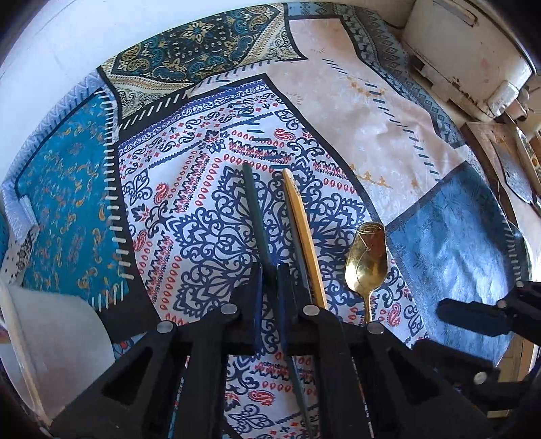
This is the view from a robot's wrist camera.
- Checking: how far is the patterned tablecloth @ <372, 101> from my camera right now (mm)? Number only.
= 185
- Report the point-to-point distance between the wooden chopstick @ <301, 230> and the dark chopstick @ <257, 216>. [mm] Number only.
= 30
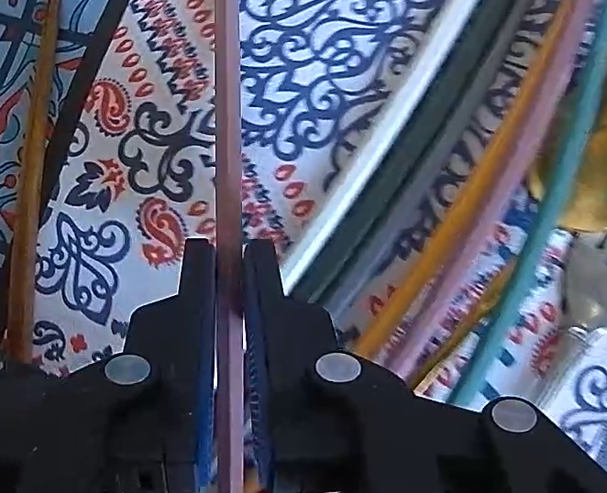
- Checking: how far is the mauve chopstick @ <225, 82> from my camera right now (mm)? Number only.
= 126
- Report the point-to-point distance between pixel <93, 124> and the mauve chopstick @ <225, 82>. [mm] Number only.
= 47
